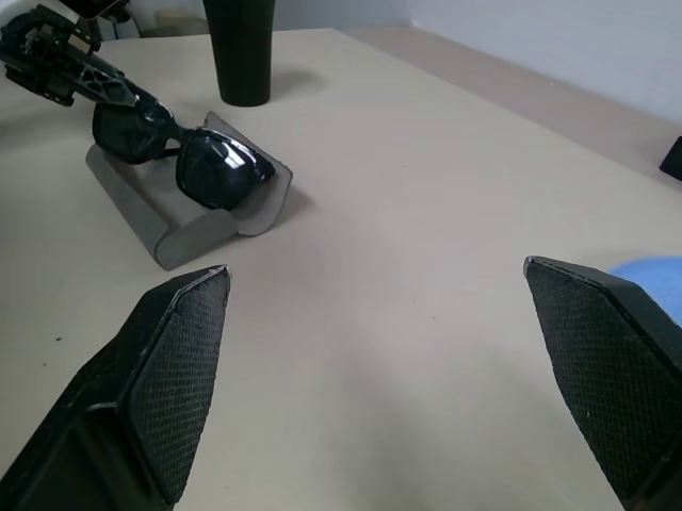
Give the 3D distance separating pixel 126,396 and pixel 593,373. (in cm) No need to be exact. Roughly 8 centimeters
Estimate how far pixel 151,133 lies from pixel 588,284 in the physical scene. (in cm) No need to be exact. Roughly 32 centimeters
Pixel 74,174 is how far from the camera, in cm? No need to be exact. Roughly 36 centimeters
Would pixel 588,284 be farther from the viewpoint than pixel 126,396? Yes
